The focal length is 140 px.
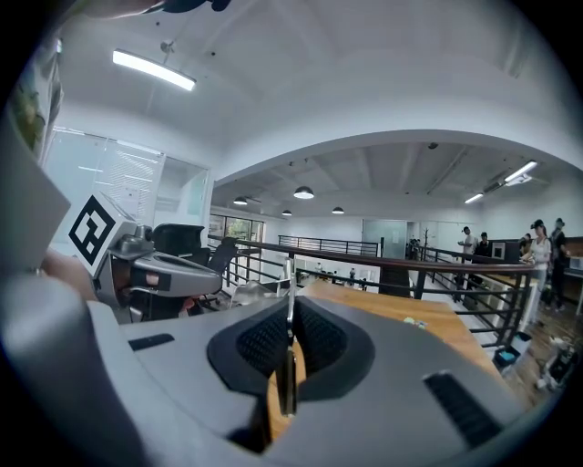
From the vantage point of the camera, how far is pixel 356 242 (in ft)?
19.270

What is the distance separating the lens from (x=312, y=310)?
8.3 cm

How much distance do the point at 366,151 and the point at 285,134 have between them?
9.290 feet

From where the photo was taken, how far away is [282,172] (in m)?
4.974

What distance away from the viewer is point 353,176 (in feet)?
15.350

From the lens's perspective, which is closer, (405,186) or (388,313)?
(388,313)

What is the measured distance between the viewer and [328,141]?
1.294 meters

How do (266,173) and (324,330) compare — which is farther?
(266,173)

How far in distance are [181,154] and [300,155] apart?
89.32 inches

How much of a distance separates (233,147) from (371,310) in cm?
329.7

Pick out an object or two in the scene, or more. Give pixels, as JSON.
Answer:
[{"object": "scissors", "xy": [287, 366]}]

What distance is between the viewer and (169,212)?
2234 millimetres

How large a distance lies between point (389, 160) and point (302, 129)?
3339mm

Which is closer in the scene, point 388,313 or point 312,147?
point 388,313

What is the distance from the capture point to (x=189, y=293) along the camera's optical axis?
0.122 m

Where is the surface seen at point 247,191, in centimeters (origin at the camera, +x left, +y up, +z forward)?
(213.0, 170.4, 592.0)

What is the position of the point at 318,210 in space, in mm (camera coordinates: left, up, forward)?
(-1188, 951, 6642)

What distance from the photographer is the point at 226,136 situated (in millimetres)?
2617
